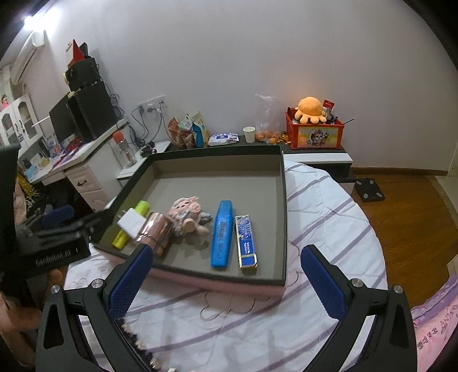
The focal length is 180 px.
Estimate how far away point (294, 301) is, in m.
0.164
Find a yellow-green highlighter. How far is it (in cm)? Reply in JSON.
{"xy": [121, 239], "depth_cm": 26.1}
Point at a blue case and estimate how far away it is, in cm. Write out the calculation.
Position in the image: (222, 237)
Edges: (213, 233), (231, 235)
Apparent span = √((231 − 213)² + (235 − 233)²) = 18 px
Actual span ≈ 2.5 cm
Depth = focal length × actual span ÷ apparent span = 180 × 2.5 ÷ 18 = 25.0 cm
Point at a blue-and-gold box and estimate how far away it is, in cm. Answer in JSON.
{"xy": [246, 242], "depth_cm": 21.8}
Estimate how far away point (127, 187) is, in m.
0.302
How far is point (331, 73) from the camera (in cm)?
74.9
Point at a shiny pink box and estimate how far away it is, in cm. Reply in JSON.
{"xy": [156, 232], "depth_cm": 22.7}
